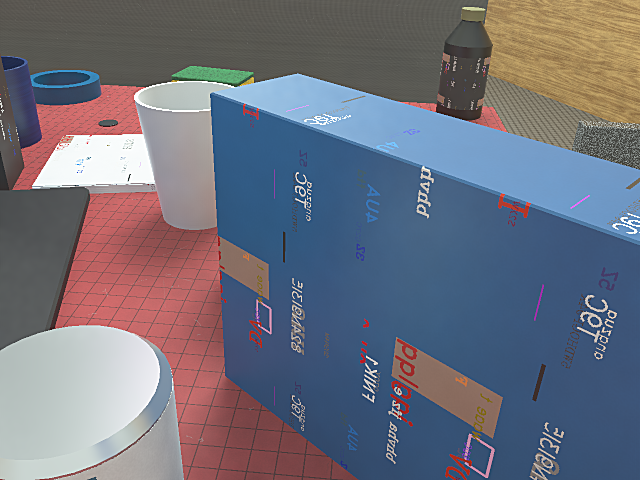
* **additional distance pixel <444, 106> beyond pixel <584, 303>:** 651 mm.
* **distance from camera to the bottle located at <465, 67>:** 804 mm.
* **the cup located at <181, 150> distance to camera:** 493 mm.
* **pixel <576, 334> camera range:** 197 mm.
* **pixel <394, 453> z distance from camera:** 284 mm.
